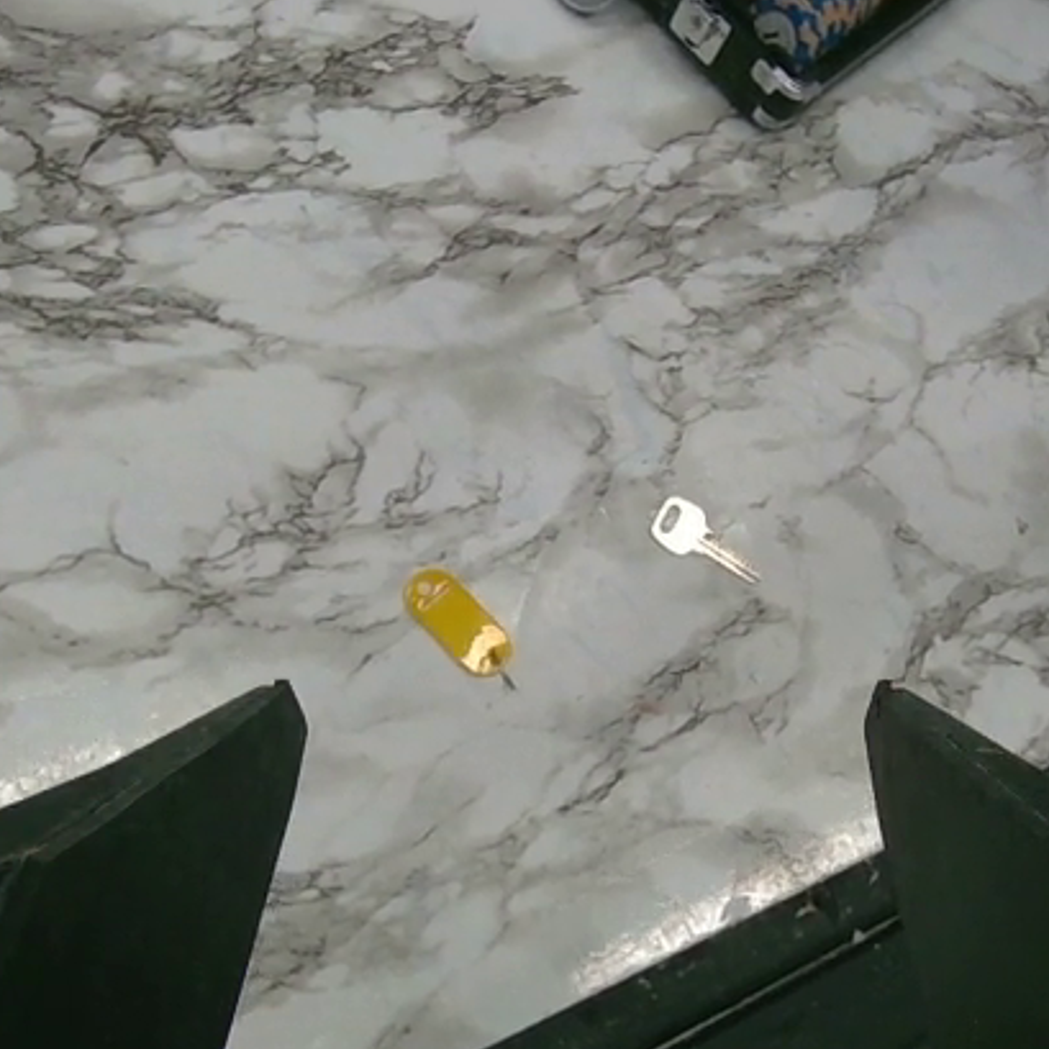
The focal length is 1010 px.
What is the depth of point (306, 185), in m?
0.419
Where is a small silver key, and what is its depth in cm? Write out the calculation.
Pixel: (683, 534)
Edge pixels: (658, 516), (745, 560)
Span in pixels = sqrt((745 - 658)^2 + (560 - 516)^2) = 97 px
Real span: about 4.3 cm
Depth = focal length * real span / span in pixels = 1010 * 4.3 / 97 = 44.8 cm
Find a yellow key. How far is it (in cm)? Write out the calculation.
Pixel: (439, 601)
Edge pixels: (412, 577), (501, 665)
Span in pixels = sqrt((501 - 412)^2 + (665 - 577)^2) = 125 px
Real span: about 4.9 cm
Depth = focal length * real span / span in pixels = 1010 * 4.9 / 125 = 39.6 cm
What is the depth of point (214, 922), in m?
0.119
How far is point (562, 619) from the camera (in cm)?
40.5
